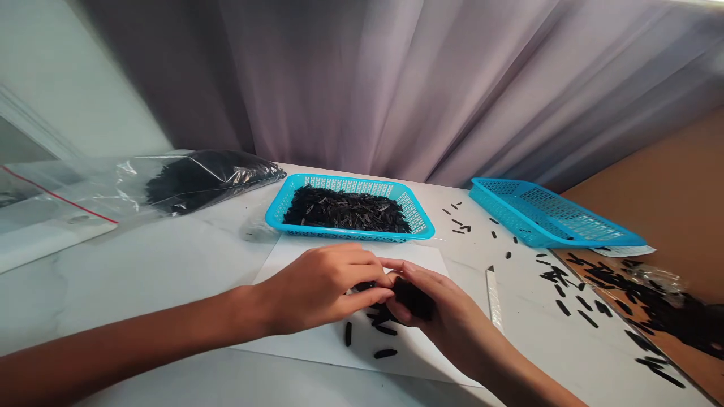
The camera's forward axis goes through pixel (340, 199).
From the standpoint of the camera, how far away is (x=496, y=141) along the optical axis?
41.7 centimetres

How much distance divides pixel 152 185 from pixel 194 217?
0.13 meters

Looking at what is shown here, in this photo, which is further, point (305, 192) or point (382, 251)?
point (305, 192)

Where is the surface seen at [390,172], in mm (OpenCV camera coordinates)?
(169, -122, 595)

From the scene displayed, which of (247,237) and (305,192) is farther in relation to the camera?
(305,192)

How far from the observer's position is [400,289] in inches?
7.78

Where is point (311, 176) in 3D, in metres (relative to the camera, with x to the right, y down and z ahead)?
(-0.068, -0.072, 0.414)

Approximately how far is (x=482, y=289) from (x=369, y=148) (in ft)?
1.50

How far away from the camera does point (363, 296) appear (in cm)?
16.6

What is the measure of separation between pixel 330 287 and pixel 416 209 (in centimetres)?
27.5

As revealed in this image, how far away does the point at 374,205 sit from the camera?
38.3 cm

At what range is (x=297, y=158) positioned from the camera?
606 mm

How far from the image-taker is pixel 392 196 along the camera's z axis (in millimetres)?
436

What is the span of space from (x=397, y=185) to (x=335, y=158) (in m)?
0.23

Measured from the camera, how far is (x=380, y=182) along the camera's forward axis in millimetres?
430

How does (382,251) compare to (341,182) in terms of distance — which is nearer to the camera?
(382,251)

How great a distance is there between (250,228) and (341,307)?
0.811ft

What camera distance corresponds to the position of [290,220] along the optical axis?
31.1 centimetres

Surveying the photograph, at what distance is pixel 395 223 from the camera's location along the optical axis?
345mm

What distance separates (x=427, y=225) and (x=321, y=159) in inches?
16.36

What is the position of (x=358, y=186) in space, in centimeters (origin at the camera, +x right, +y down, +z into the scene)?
(4.3, -4.4, 42.8)
